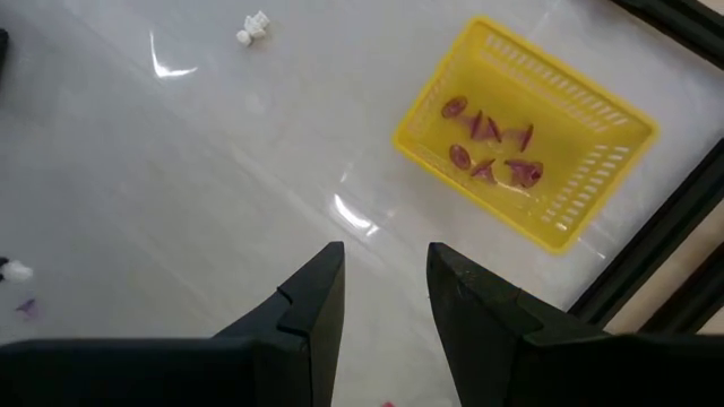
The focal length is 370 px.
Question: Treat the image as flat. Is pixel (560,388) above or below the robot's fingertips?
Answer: below

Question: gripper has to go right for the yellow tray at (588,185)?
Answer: yep

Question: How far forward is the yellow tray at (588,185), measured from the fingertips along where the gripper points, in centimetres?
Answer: 17.1 cm

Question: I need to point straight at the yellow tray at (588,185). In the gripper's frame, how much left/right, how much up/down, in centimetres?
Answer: right: 16.5 cm, then down: 3.0 cm

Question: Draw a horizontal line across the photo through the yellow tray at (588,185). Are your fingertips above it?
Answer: nope

